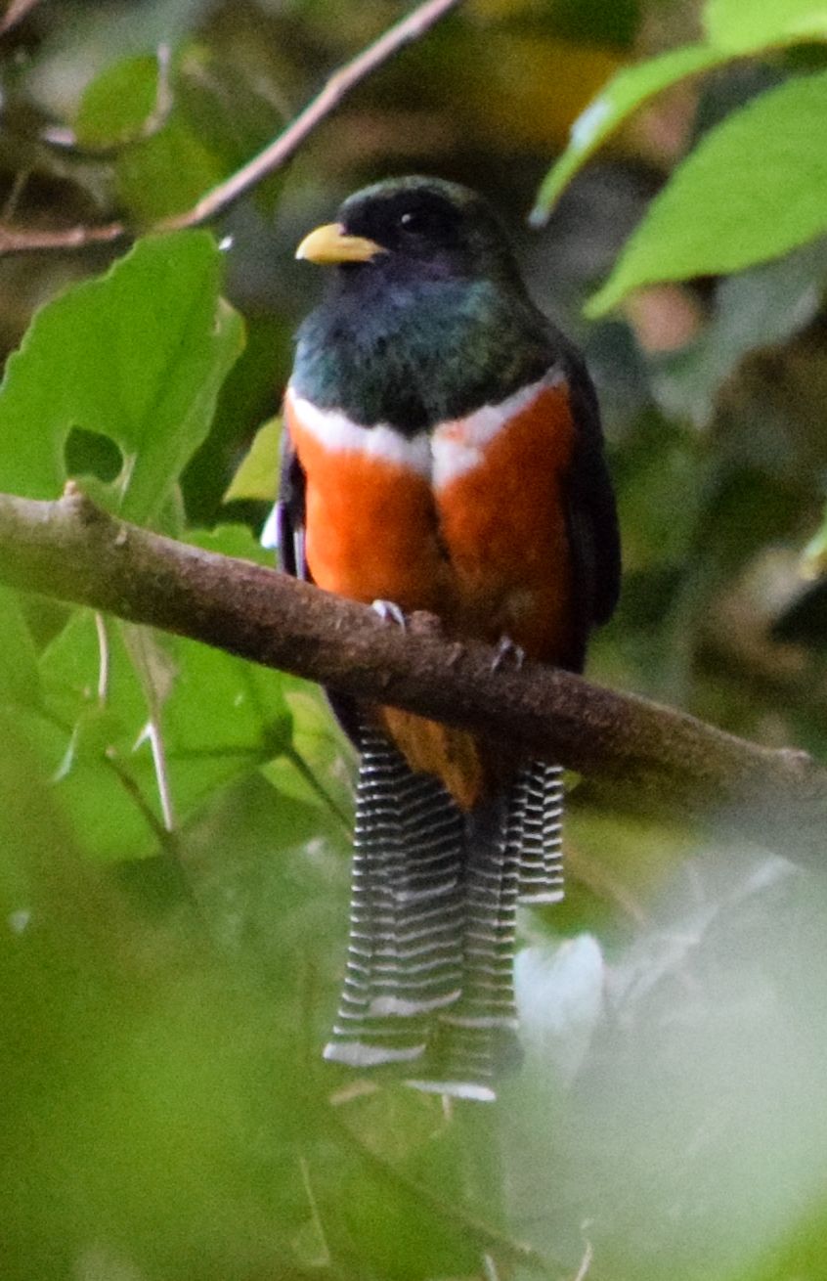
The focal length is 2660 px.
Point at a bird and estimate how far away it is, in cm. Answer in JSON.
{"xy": [467, 548], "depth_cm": 67.9}
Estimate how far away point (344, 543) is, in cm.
68.6
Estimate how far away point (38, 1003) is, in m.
0.330
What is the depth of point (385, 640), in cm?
55.1
